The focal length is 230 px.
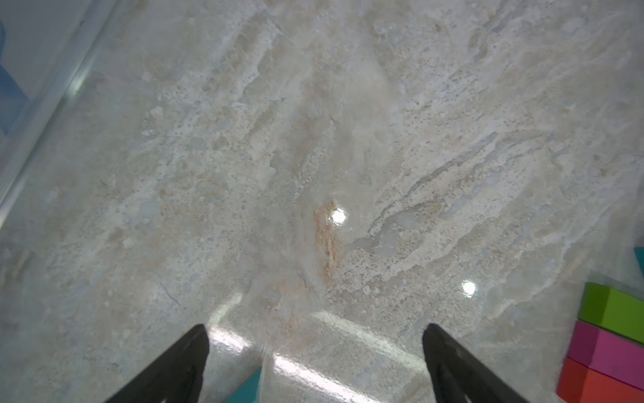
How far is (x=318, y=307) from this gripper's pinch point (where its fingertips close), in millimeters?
74

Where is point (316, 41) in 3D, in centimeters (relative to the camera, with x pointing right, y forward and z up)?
(0.0, 17.6, 11.9)

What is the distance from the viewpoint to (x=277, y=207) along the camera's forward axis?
0.549ft

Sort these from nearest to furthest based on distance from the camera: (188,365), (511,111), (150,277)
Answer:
1. (188,365)
2. (150,277)
3. (511,111)

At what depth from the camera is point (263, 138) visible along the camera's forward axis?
0.554 ft

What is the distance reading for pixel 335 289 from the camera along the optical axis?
168mm

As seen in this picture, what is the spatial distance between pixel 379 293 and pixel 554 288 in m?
0.15

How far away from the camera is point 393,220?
17.5 centimetres

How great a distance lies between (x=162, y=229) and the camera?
16.0cm

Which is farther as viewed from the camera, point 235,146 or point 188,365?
point 235,146

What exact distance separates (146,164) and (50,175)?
6.4 centimetres

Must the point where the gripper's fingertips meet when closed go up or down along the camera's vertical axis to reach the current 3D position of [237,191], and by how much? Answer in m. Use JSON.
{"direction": "up", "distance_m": 0.060}

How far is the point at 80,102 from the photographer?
160mm

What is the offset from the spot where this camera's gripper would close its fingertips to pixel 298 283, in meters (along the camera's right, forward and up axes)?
(-0.014, 0.071, -0.004)

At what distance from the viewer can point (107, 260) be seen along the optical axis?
0.510 ft

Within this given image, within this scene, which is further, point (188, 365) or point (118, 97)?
point (118, 97)

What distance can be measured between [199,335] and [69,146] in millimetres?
169

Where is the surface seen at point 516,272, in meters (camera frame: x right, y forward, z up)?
(0.162, 0.182, -0.051)

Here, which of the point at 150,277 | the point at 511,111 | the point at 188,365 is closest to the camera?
the point at 188,365

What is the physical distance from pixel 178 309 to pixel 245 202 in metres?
0.08

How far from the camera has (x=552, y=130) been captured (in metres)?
0.19

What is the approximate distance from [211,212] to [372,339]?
0.15 m

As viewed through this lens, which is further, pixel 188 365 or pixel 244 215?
pixel 244 215

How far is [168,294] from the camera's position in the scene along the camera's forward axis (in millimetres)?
158

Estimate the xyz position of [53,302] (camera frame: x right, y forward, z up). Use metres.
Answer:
(-0.178, 0.152, -0.061)

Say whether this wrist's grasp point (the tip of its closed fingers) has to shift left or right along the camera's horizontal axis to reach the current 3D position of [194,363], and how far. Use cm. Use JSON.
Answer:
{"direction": "left", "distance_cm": 4.6}

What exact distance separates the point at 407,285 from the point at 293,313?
3.47 inches
